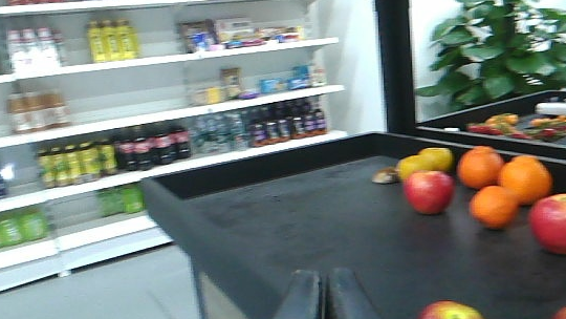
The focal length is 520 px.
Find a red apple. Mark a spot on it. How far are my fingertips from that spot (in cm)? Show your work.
Where the fingertips would meet: pixel (320, 309), depth ≈ 12.0 cm
Red apple: pixel (563, 218), depth ≈ 77.8 cm
Ahead = object depth - fingertip depth = 77.8 - 12.0 = 65.8 cm
Right of the fingertips ≈ 36.2 cm
Down from the fingertips ≈ 2.7 cm
Straight-line distance = √(ahead² + right² + down²) = √(65.8² + 36.2² + 2.7²) = 75.1 cm
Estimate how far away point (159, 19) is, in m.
2.96
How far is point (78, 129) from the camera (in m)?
2.62
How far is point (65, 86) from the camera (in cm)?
277.8
